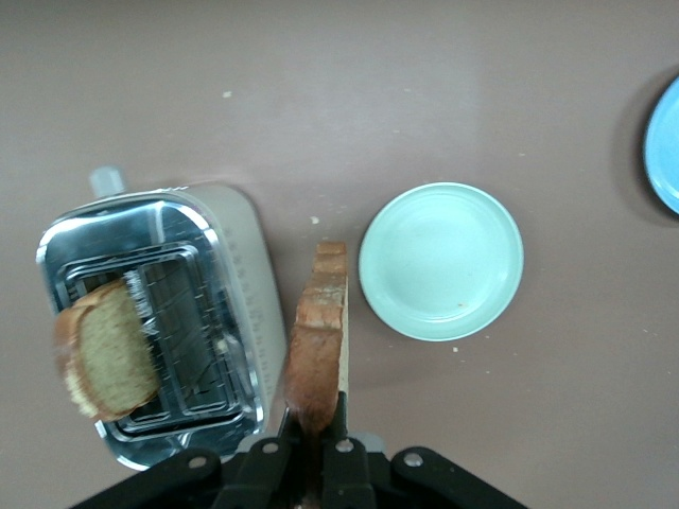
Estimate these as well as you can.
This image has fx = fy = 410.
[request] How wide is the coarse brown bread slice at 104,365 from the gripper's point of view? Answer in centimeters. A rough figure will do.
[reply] 8cm.
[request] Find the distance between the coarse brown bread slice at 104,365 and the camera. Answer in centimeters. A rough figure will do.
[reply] 32cm.
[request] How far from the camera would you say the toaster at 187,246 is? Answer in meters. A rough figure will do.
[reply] 0.33m.
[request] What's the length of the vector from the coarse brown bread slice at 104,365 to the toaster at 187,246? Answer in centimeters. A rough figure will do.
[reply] 11cm.
